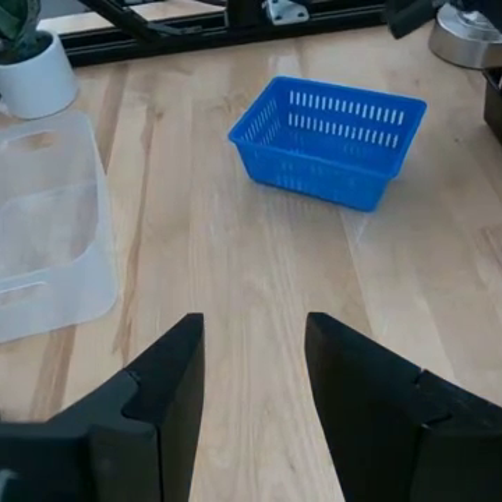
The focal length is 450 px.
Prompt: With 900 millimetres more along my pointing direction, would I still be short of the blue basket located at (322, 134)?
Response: no

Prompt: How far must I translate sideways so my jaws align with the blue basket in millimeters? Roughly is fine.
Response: 107 millimetres right

